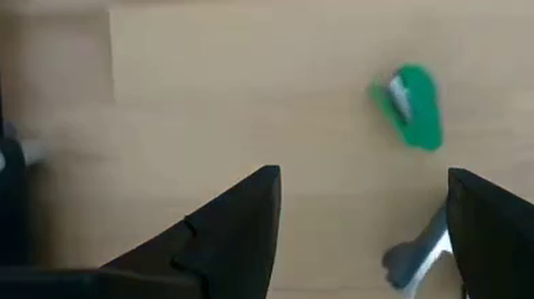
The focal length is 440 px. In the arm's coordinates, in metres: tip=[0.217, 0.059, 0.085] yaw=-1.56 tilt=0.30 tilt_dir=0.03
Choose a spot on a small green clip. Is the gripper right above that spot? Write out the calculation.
Small green clip: pixel (410, 108)
Spot straight below the gripper: (344, 139)
Gap right in the image ≈ 0.028 m
Gap up in the image ≈ 0.015 m
Image right, in the arm's axes = (cos(yaw), sin(yaw)) = (cos(-1.56), sin(-1.56)) = (0.011, -1.000)
Image up, in the arm's axes = (-sin(yaw), cos(yaw)) = (1.000, 0.011)
Move = gap right × image right + gap up × image up = 0.028 × (0.011, -1.000) + 0.015 × (1.000, 0.011) = (0.015, -0.028) m
Target = tip + move = (0.217, 0.059) + (0.015, -0.028) = (0.232, 0.031) m
Distance to move = √(0.015² + (-0.028)²) = 0.032 m
Lined up (within 0.02 m)? 0.032 ≥ 0.02, so no
